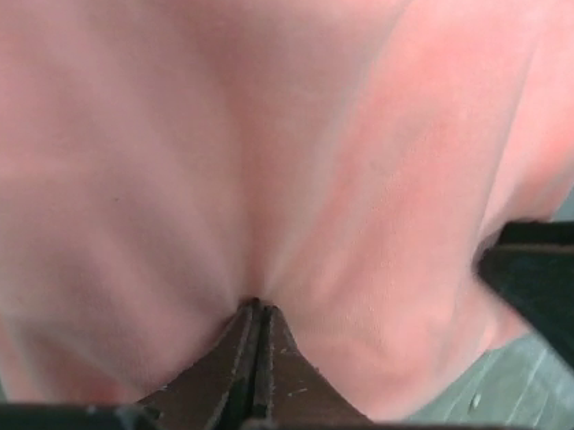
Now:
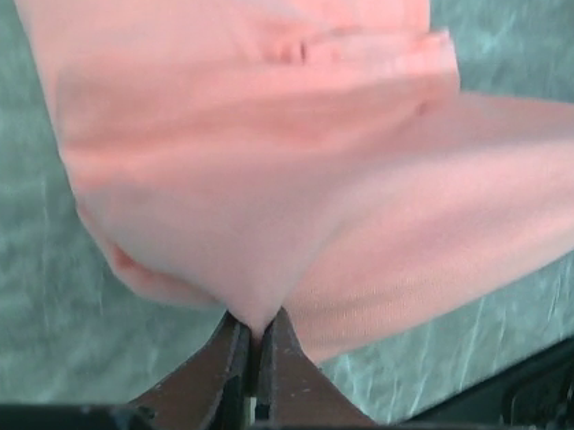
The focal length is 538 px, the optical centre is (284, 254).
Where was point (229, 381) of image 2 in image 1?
on the gripper
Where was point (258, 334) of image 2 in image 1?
on the gripper
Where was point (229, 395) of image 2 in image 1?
on the gripper
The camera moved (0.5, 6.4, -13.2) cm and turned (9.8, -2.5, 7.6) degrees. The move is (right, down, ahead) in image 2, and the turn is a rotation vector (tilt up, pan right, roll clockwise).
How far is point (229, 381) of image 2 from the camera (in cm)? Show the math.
In image 1: it moves with the camera, so can't triangulate
Depth ≈ 9.0 cm
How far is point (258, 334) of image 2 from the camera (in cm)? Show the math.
In image 1: it moves with the camera, so can't triangulate
Depth ≈ 12.0 cm
